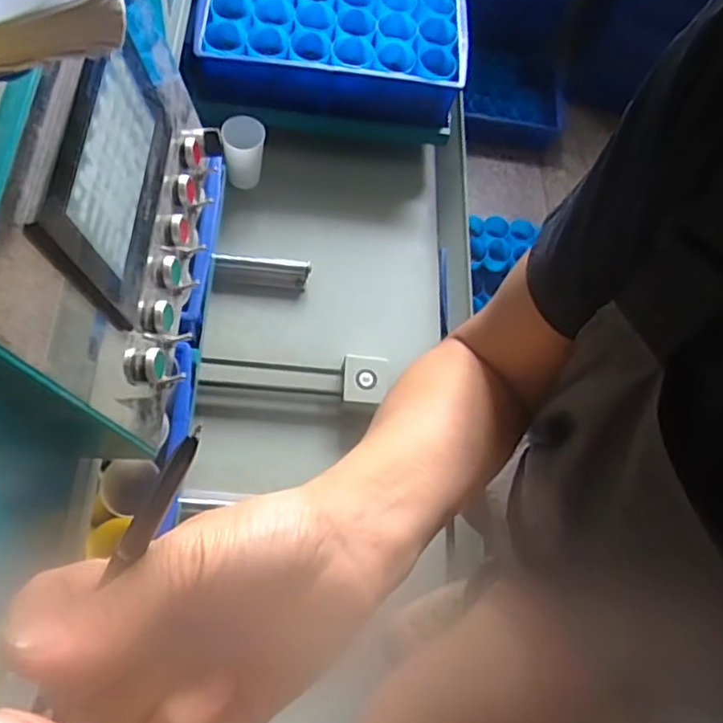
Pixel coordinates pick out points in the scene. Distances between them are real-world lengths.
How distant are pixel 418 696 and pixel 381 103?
826 mm

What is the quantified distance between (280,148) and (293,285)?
0.737 ft

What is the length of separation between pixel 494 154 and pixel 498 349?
1.64m

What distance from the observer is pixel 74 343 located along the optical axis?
1.312 ft

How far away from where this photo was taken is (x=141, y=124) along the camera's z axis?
1.571 ft

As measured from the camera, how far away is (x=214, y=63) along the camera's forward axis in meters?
0.88

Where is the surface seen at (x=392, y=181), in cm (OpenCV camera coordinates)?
(5.1, -30.2, 104.0)

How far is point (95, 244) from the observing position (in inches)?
16.31

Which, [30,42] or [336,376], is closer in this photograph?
[30,42]

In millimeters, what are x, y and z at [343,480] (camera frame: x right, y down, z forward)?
(-8, 48, 256)

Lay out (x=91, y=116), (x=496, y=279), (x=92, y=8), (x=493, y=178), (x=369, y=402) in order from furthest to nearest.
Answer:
(x=493, y=178), (x=496, y=279), (x=369, y=402), (x=91, y=116), (x=92, y=8)

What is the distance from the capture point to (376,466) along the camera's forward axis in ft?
0.93

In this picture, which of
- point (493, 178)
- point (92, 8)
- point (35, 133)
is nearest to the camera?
point (92, 8)

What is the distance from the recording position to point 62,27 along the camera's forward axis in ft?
0.89

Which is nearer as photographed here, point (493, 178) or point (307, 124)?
point (307, 124)

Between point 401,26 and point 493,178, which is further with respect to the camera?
point 493,178

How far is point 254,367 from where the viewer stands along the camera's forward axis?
2.781 feet

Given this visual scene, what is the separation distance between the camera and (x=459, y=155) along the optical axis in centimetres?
101.8

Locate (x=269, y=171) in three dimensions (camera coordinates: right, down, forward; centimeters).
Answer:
(-14.5, -29.8, 95.9)

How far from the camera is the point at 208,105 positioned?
93.0 cm

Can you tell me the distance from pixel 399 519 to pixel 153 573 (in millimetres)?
100

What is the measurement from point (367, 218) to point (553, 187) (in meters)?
1.07

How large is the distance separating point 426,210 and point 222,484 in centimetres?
54.9
